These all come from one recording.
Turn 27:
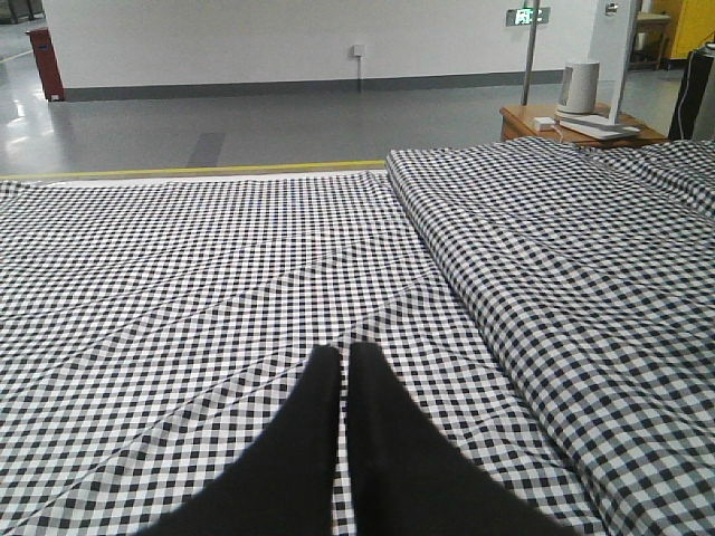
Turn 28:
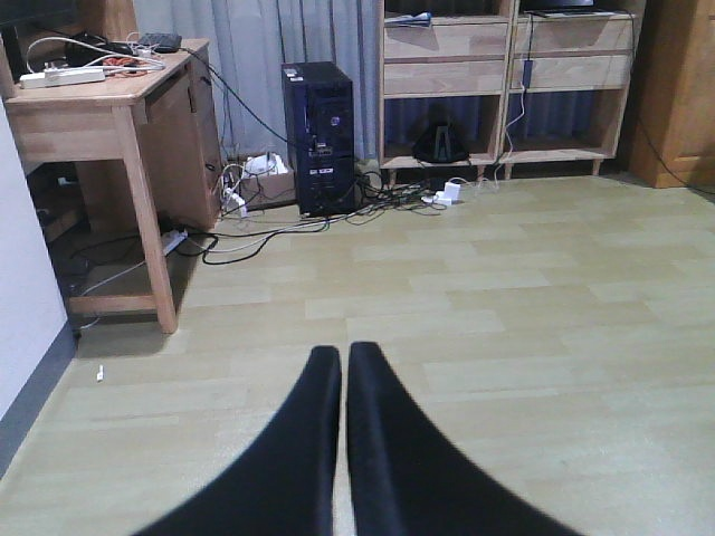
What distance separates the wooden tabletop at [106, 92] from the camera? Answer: 142.4 cm
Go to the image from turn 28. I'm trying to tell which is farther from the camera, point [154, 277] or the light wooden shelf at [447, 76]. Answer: the light wooden shelf at [447, 76]
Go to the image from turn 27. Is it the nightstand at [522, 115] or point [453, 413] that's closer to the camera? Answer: point [453, 413]
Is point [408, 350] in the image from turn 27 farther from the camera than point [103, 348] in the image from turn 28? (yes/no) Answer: no
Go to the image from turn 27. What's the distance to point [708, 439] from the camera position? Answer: 55.2 cm
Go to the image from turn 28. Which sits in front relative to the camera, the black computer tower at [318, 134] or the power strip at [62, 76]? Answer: the power strip
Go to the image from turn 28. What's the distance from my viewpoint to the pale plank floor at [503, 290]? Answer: 187.3 cm
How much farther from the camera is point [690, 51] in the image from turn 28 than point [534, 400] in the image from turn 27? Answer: 169.1 cm
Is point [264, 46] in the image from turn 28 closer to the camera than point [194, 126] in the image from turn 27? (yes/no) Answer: yes
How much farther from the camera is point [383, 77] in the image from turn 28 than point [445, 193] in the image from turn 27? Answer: 132.2 cm
